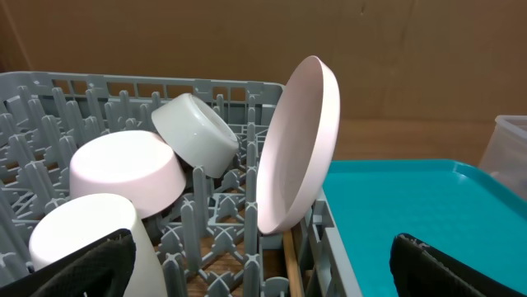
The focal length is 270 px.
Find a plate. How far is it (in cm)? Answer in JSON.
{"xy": [298, 140], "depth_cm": 31.6}
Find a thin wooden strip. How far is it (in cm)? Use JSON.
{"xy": [291, 256], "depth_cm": 25.6}
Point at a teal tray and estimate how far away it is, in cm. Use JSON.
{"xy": [412, 206], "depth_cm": 36.6}
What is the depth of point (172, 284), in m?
0.177
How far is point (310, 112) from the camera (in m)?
0.302
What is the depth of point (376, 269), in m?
0.279
